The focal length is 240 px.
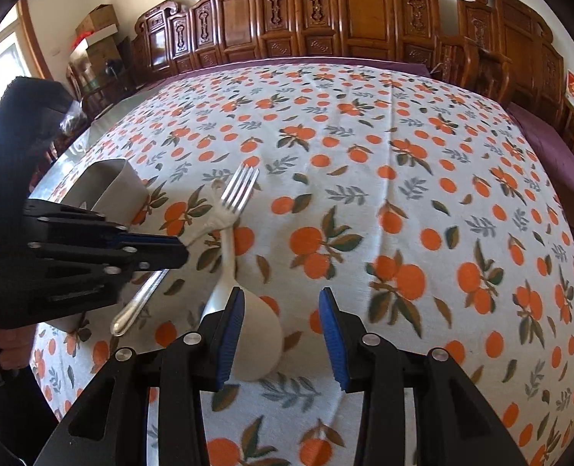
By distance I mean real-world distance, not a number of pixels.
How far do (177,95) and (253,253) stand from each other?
1.840ft

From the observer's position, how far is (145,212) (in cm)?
23.5

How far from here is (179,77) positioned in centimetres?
114.9

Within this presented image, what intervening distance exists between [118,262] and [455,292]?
22.2cm

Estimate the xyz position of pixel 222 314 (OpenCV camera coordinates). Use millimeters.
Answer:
(-26, 32, 87)

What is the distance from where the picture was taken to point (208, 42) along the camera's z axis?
3.407 feet

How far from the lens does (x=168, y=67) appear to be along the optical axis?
1229mm

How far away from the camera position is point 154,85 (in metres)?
1.20

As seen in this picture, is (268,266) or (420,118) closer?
(268,266)

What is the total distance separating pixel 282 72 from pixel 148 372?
0.58 metres

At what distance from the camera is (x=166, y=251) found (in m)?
0.14

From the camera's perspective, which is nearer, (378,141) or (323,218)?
(323,218)

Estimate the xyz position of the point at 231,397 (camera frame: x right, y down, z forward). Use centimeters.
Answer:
(-3.6, 10.6, 12.2)

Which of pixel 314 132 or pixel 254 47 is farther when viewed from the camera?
pixel 254 47

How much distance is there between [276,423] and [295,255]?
12.1 cm

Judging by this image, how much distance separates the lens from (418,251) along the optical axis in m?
0.16

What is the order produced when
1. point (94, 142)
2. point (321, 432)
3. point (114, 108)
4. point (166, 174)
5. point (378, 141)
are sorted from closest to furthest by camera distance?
1. point (321, 432)
2. point (378, 141)
3. point (166, 174)
4. point (94, 142)
5. point (114, 108)

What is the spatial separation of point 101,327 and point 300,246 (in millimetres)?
202

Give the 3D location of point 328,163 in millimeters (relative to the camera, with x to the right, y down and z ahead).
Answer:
(43, -72, 234)

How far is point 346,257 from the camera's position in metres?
0.17

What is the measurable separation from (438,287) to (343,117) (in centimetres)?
24.8

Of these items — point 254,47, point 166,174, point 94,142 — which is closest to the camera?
point 166,174

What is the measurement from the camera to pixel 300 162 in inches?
9.50
